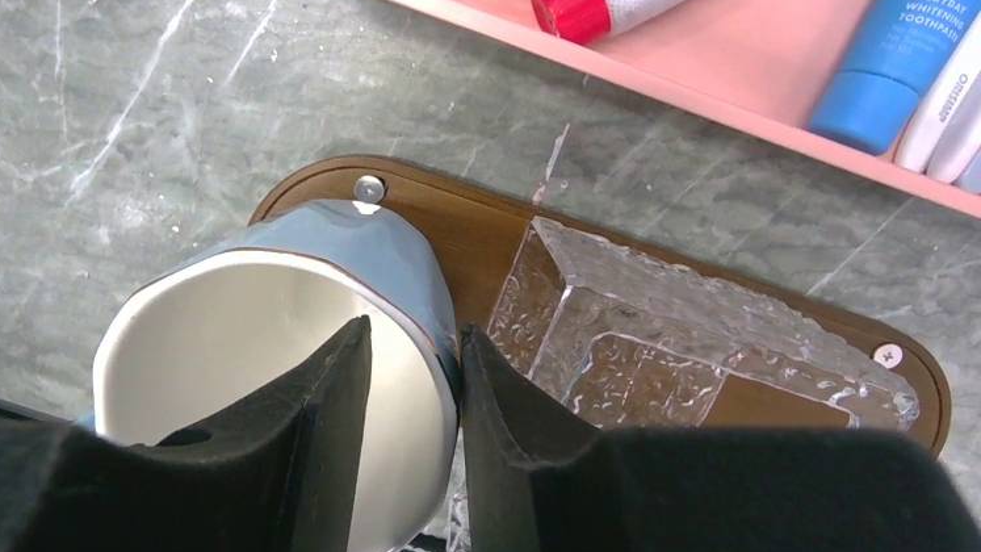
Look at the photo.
### The gripper tips — how far from the red cap seen at <569, 0> in m? Format: JSON
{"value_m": 0.133}

### Check whether the blue tube seen at <925, 7> lies right of the TCP. Format: JSON
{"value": true}

### If the gripper were to line up with the tray seen at <736, 58>, would it shift left or right? Format: JSON
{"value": "right"}

### Give the along-axis distance from the fingertip plane to the blue tube seen at <925, 7>. (in m) Format: JSON
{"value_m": 0.113}

